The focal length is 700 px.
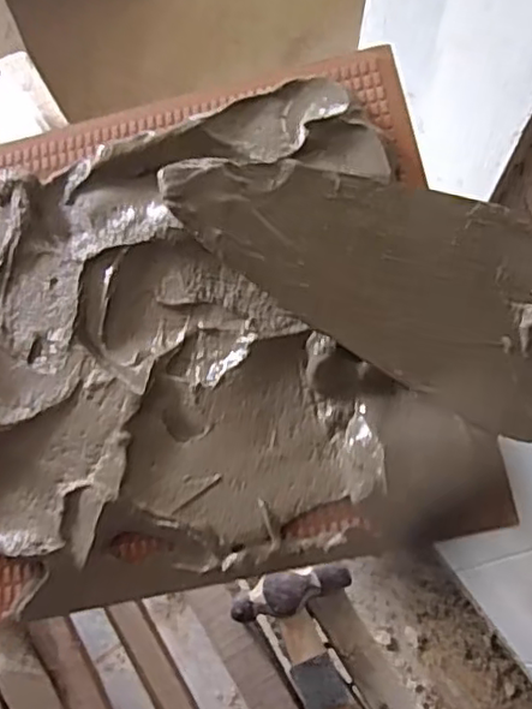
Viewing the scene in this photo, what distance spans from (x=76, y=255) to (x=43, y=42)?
7.126 ft

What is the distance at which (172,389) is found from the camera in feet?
0.851

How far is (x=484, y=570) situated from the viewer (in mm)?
1309

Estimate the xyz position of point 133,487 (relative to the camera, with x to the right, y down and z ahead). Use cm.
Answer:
(-4.6, 4.7, 24.7)

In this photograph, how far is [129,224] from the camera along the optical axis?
28.0 cm

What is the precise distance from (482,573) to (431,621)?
0.171 meters

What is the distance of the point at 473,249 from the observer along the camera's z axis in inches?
10.29

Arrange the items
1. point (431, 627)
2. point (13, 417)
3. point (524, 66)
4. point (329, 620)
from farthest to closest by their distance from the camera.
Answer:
1. point (431, 627)
2. point (329, 620)
3. point (524, 66)
4. point (13, 417)

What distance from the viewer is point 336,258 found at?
0.246 m

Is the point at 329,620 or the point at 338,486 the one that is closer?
the point at 338,486

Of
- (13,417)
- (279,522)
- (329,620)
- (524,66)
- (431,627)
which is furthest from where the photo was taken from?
(431,627)

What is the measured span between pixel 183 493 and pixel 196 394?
0.036m

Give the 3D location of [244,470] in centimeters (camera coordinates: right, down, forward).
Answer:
(-0.7, 4.1, 24.7)

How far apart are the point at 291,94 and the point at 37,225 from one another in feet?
0.381

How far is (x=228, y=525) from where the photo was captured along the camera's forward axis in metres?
0.241

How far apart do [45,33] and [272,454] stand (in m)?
2.267

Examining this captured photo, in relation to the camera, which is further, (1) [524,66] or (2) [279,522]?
(1) [524,66]

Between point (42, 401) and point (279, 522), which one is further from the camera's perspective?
point (42, 401)

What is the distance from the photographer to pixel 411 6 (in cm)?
52.4

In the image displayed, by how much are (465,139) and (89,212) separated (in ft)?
1.198

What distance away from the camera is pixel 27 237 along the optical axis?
0.946 feet

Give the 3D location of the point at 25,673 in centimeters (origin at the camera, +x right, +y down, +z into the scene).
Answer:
(-21.1, 28.2, 62.0)

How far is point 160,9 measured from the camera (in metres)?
2.019
